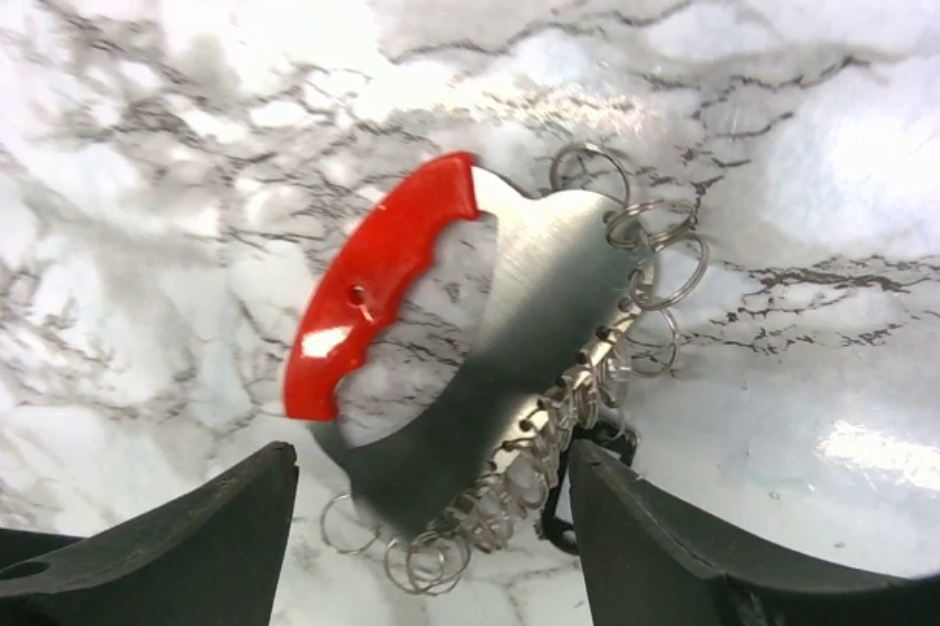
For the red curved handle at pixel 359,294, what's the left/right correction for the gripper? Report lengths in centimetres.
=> 2.5cm left
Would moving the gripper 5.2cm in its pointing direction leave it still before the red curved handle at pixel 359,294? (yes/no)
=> Yes
